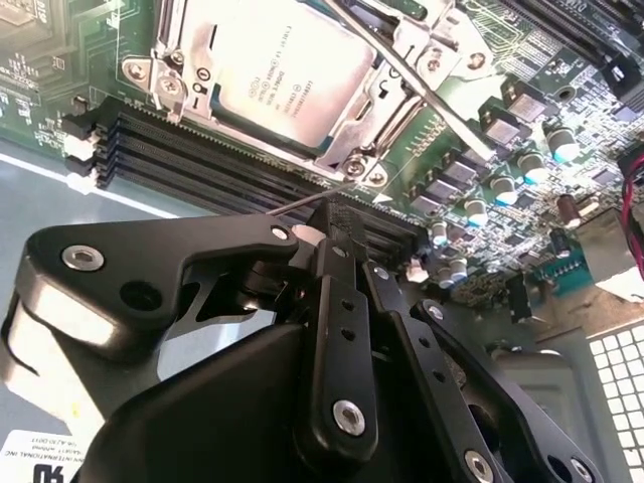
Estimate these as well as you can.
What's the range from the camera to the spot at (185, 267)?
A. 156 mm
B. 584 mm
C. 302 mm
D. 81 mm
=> D. 81 mm
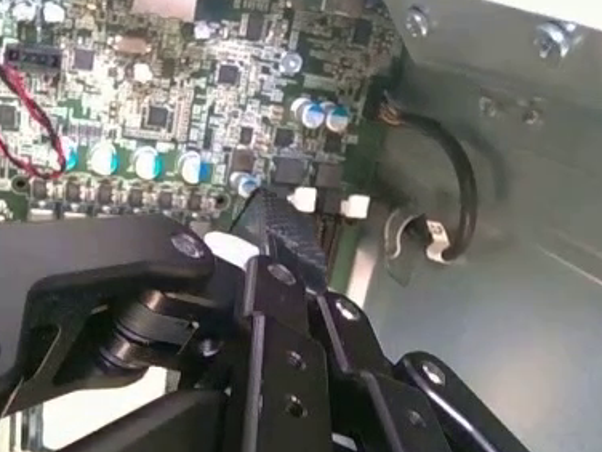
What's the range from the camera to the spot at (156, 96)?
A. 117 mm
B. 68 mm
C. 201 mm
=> C. 201 mm
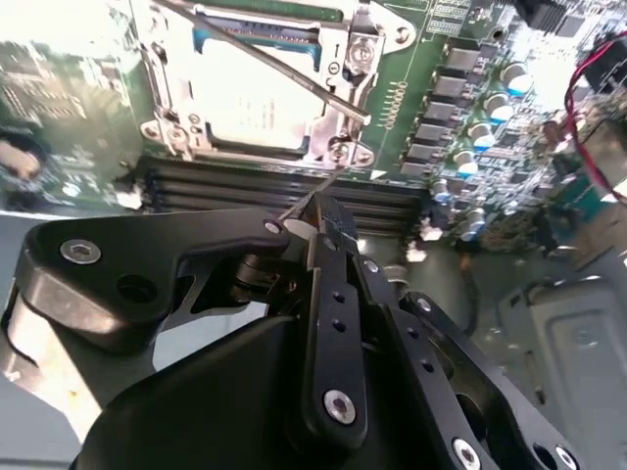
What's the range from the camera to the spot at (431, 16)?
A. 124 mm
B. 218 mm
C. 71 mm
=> A. 124 mm
